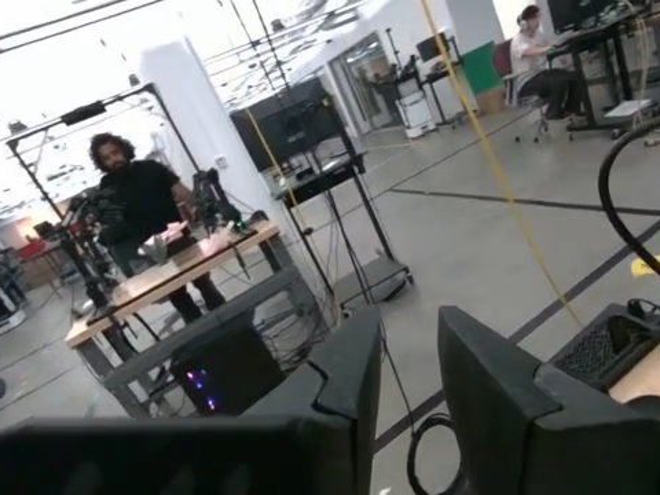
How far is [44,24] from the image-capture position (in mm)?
2906

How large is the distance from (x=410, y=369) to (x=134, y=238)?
6.491 ft

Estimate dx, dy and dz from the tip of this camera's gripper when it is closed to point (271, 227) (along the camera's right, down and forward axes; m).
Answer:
(-0.358, -0.138, 2.572)

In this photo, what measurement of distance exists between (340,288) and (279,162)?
43.21 inches

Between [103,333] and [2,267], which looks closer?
[103,333]

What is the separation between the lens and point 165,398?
2805 mm

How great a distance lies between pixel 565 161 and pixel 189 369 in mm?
3583

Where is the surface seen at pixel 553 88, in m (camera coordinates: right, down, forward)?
(2.311, -1.645, 4.394)

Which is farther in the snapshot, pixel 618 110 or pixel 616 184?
pixel 618 110

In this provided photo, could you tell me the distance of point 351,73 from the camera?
5.508 meters

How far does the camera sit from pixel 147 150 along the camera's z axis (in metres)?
3.175

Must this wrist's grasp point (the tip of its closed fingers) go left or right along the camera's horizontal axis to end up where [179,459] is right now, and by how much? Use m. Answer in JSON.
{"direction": "left", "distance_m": 0.033}

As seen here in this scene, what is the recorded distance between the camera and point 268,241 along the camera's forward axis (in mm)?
2751

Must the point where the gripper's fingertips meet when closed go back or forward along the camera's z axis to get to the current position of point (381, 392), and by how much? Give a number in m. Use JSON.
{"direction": "forward", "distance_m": 2.121}

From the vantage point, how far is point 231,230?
2920mm

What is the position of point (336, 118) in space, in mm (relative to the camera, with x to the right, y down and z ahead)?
(43, -764, 2661)

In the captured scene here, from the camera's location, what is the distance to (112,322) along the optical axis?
2453 millimetres

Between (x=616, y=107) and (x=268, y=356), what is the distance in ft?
12.958

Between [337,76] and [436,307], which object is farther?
[337,76]

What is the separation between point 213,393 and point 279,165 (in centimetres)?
137.3

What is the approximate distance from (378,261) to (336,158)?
99.5cm

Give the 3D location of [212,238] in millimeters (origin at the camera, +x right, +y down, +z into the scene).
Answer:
(-741, -56, 2924)

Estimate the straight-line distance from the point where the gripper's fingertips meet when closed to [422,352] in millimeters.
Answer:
2400

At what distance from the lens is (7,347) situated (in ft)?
16.398

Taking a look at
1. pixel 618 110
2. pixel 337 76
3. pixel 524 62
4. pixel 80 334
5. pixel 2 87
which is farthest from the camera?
pixel 337 76

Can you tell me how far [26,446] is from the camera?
3.8 cm

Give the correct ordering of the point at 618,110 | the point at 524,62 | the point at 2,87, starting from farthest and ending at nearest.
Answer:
the point at 524,62 > the point at 618,110 > the point at 2,87
